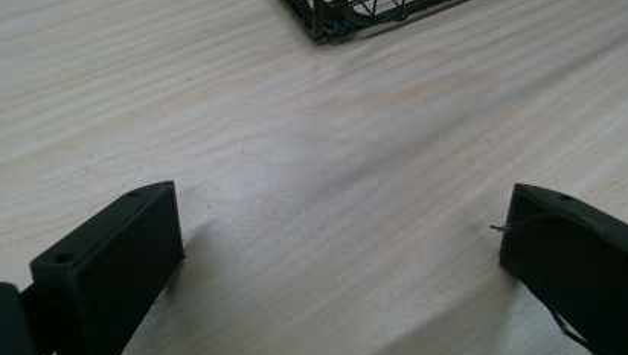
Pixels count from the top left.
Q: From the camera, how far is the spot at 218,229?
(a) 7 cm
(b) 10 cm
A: b
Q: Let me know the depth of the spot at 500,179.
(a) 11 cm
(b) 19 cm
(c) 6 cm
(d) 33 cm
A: a
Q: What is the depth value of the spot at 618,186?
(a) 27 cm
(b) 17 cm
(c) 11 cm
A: c
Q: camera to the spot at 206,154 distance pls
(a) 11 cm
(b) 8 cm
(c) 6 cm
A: a
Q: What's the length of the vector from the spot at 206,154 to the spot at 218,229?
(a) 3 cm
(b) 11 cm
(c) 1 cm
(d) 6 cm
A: a
